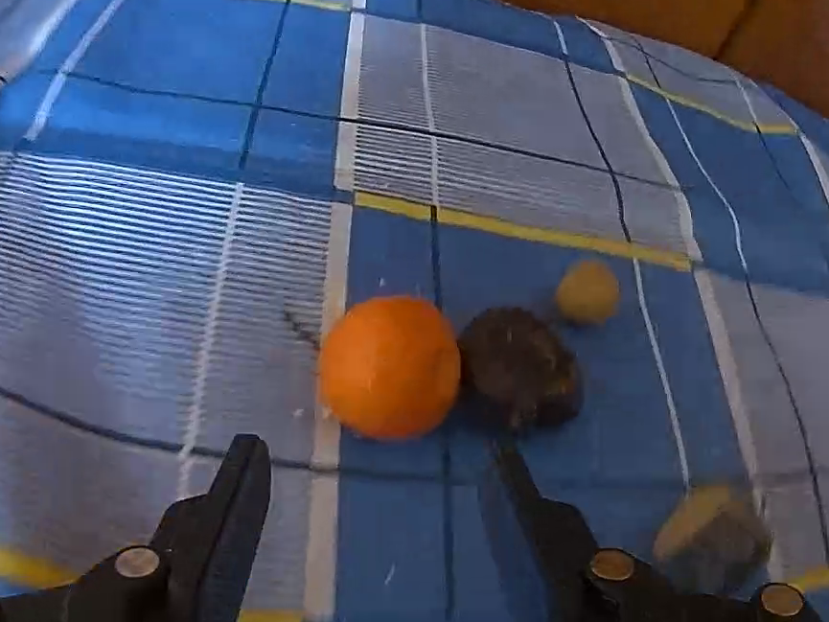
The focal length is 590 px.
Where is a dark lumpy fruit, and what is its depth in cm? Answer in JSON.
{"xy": [521, 378], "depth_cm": 17.6}
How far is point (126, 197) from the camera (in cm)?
20.6
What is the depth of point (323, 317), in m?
0.20
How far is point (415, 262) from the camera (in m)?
0.22
